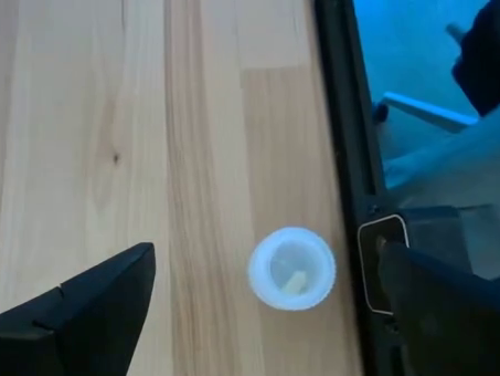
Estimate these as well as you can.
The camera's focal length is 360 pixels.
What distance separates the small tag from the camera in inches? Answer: 6.9 inches.
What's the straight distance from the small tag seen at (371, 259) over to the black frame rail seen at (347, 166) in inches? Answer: 2.4 inches.
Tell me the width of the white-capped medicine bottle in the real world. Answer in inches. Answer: 1.3 inches.
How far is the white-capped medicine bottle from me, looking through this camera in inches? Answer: 5.5 inches.
